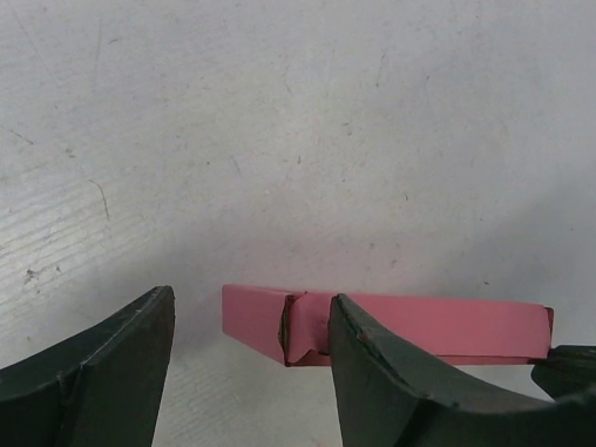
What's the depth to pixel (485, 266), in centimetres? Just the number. 30.0
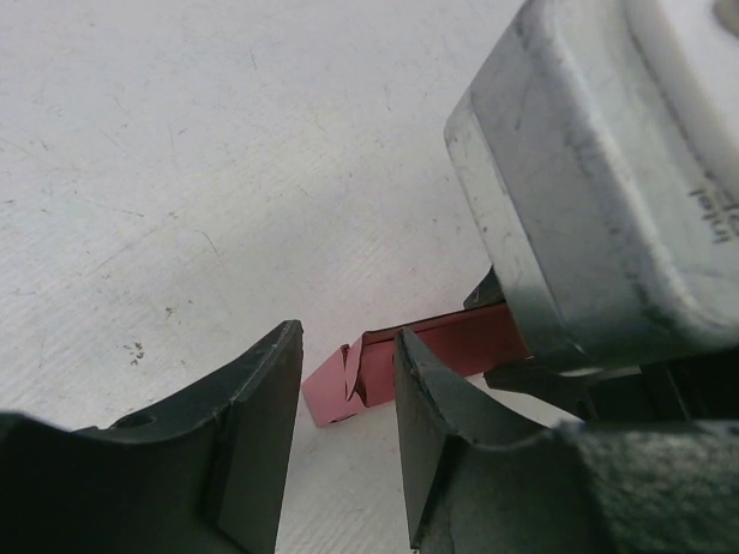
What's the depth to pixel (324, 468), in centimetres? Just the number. 24.0
